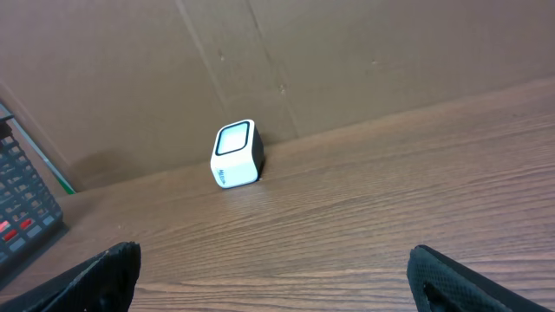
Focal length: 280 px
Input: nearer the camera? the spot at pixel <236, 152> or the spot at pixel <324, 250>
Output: The spot at pixel <324, 250>
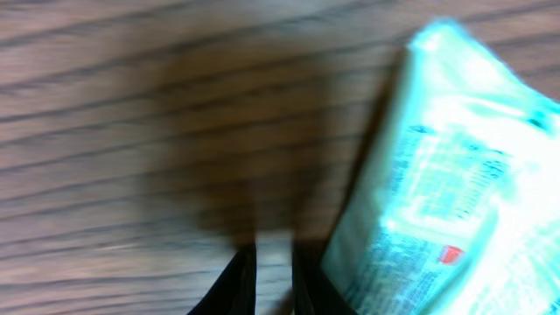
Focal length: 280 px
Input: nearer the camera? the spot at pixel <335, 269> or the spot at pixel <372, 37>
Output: The spot at pixel <372, 37>
